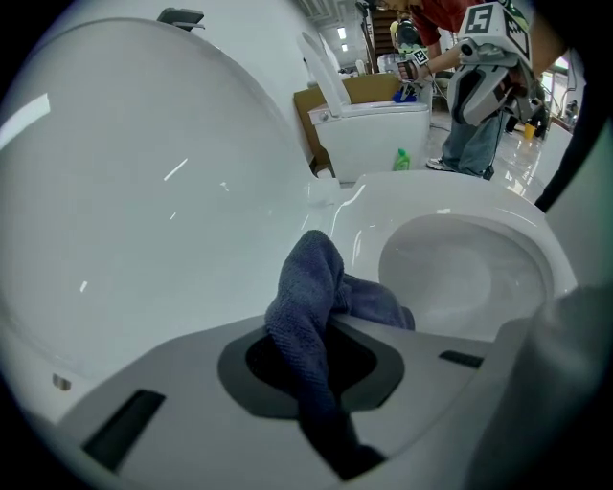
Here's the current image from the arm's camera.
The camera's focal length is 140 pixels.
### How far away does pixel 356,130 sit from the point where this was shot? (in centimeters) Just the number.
64.0

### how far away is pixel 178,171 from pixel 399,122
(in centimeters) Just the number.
91.1

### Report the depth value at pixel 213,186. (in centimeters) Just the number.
10.9

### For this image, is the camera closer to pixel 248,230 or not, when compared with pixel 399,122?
yes

